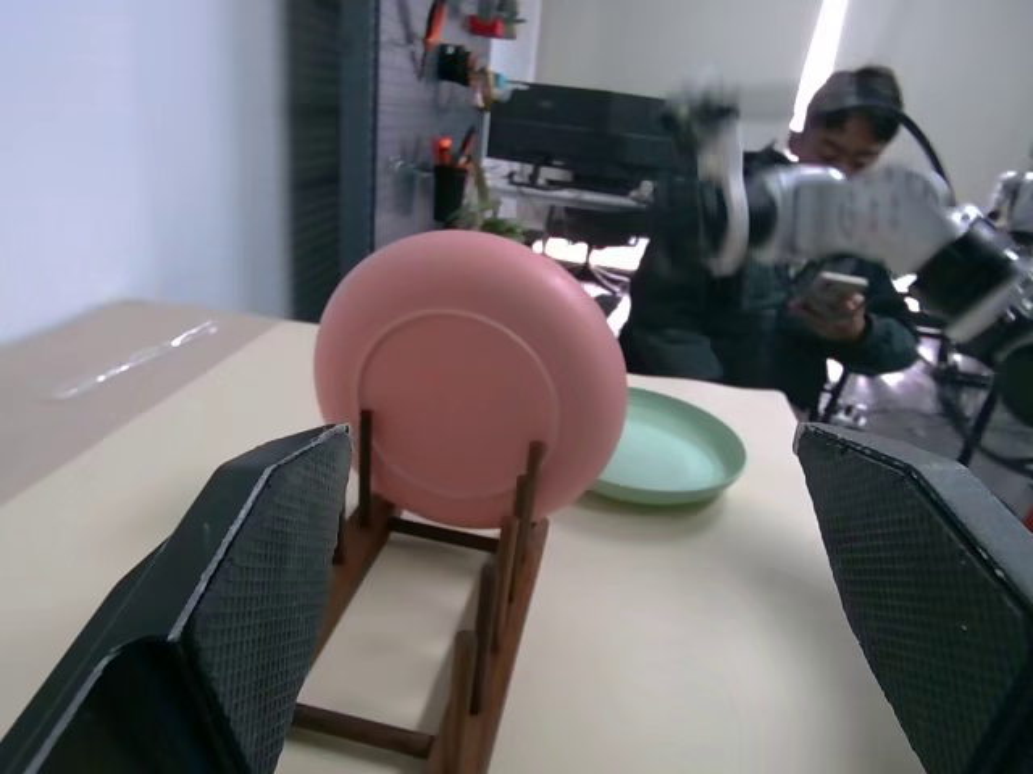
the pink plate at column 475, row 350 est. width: 15 cm
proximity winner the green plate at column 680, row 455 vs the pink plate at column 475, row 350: the pink plate
